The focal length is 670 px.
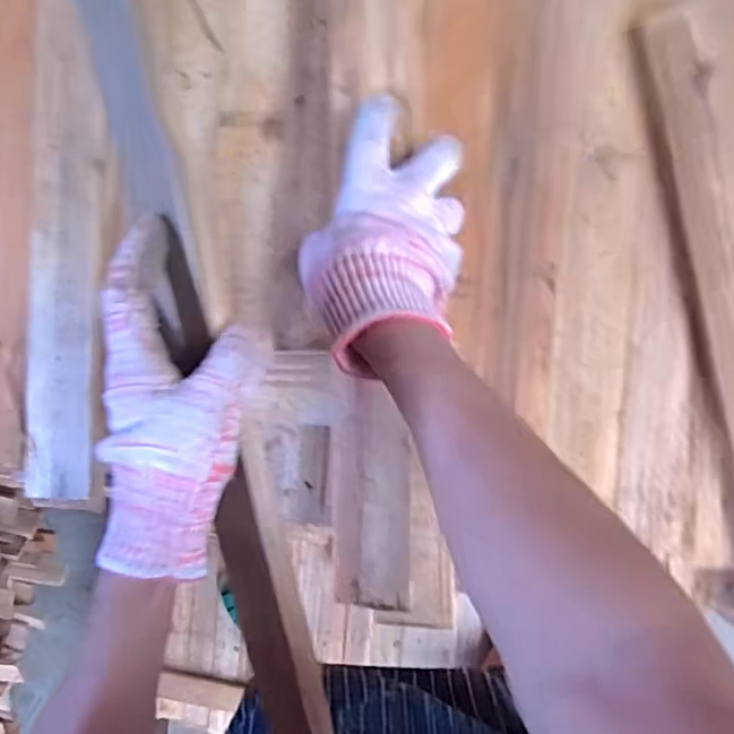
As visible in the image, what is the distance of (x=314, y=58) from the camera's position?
1.853ft

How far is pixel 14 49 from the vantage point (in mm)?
507

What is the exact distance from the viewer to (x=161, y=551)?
0.31 m

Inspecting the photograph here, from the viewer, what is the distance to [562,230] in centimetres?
54.0

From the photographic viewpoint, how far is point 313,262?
0.45 meters

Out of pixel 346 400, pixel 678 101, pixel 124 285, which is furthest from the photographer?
pixel 678 101

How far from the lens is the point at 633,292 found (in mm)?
529

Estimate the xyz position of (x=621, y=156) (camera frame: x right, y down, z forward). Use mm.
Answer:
(168, -139, 545)

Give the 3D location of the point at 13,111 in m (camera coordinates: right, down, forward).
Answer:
(-0.268, -0.187, 0.497)

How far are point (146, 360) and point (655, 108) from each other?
1.333 ft

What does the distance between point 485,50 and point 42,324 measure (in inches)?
15.07

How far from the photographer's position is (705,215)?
1.706 ft

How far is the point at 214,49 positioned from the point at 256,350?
342mm

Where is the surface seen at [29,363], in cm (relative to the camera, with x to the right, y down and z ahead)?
(-25.3, -0.1, 46.8)

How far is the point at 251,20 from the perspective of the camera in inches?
22.50

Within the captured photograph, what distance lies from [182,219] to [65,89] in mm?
250

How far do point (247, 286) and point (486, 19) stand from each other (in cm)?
25.8

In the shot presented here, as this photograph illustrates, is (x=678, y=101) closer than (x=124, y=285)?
No

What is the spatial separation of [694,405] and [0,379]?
494mm

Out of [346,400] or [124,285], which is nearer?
[124,285]

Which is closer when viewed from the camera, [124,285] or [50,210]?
[124,285]

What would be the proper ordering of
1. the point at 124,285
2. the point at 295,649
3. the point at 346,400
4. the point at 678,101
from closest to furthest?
the point at 124,285 → the point at 295,649 → the point at 346,400 → the point at 678,101

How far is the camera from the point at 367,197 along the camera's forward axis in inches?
17.62
